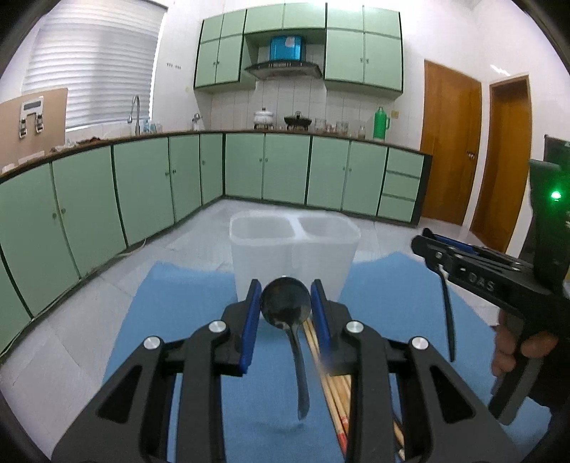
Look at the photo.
**Distance of the spot at pixel (320, 52) from the lens (millimetres)? Leave out the unit.**
1935

**What's the length of the vector from the metal spoon @ (285, 303) to the mat @ (185, 295) (millimetres)? Leave out the unit.**
234

**the depth at the metal spoon @ (285, 303) (millimetres)? Leave out the unit.**
133

**Does the mat @ (185, 295) lie beyond 670 mm of the camera? True or false?**
False.

**i need the depth for the spot at pixel (233, 198)
Give it in millimetres. Leave out the unit.**
2465

**I need the actual distance from the spot at pixel (320, 52) to the spot at pixel (206, 254), not the on-screen one. Give it in millimetres. Leave out the unit.**
2557

**quick q: the spot at pixel (271, 370) farther from cam than the spot at pixel (213, 295)? True or false?**
False.

**Estimate how far the spot at pixel (233, 198) lies from the spot at pixel (167, 220) in the physical scene. Give it in millimetres. Leave out the unit.**
1021

